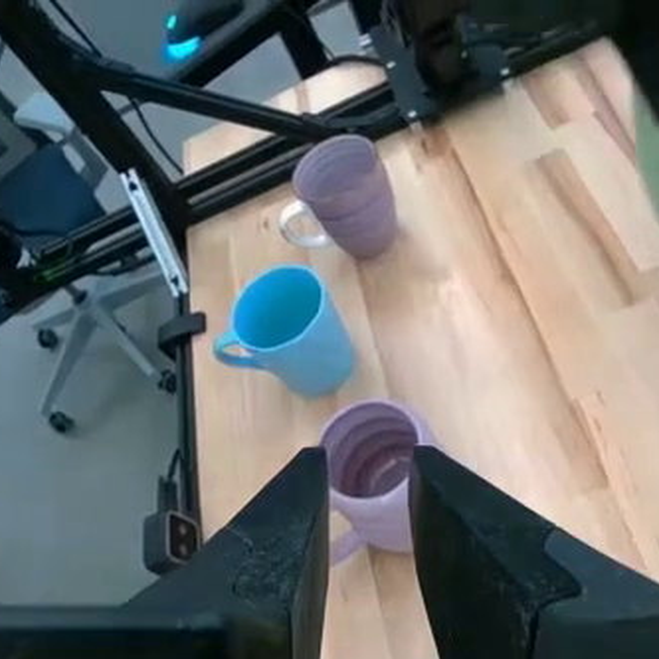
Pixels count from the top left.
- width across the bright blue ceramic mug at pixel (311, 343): 114 mm
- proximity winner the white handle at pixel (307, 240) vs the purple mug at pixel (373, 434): the purple mug
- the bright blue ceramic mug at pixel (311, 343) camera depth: 535 mm
